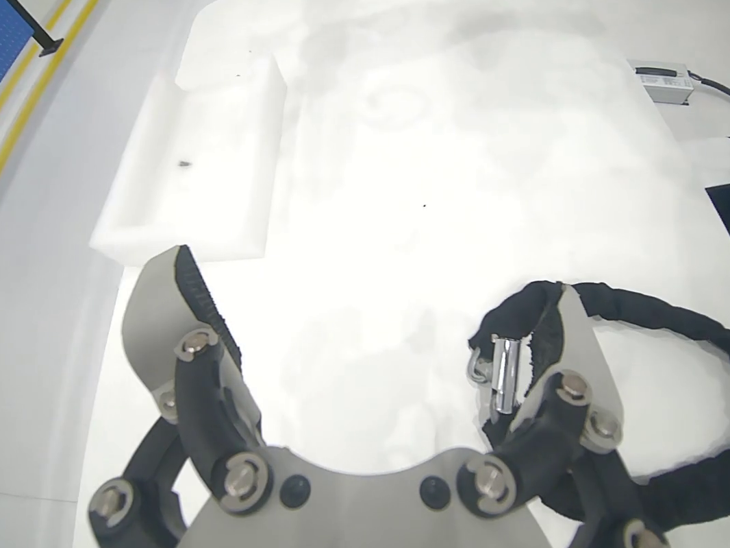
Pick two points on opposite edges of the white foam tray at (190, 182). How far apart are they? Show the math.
True size ≈ 16.3 cm
Opposite edges: (125, 148), (275, 170)
Apparent size = √((275 - 125)² + (170 - 148)²) = 152 px
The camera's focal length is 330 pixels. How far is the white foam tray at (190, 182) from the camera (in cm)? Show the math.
Depth = focal length × true size / apparent size = 330 × 16.3 / 152 = 35.4 cm
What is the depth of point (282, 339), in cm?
29.2
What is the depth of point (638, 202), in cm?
29.9
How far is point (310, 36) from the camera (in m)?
0.471
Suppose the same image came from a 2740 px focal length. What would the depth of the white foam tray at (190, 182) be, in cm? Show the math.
Depth = focal length × true size / apparent size = 2740 × 16.3 / 152 = 293.8 cm
